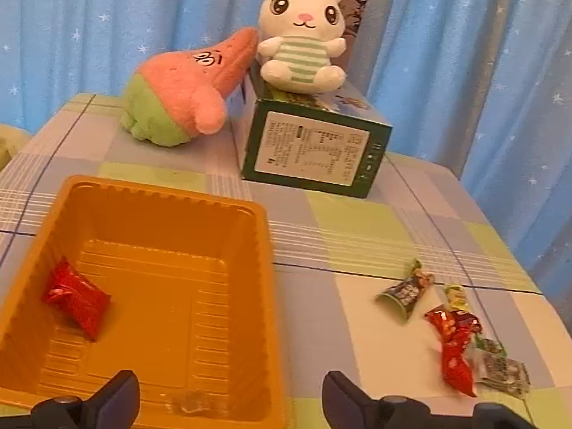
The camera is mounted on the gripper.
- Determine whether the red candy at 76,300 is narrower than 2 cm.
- no
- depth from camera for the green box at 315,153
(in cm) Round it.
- Somewhere near 60 cm.
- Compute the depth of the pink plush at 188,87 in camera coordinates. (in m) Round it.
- I'd say 0.60 m.
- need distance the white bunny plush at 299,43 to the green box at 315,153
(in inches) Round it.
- Somewhere around 6 in.
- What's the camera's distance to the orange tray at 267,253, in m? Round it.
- About 0.41 m from the camera.
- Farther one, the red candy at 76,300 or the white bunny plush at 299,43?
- The white bunny plush lies farther out.
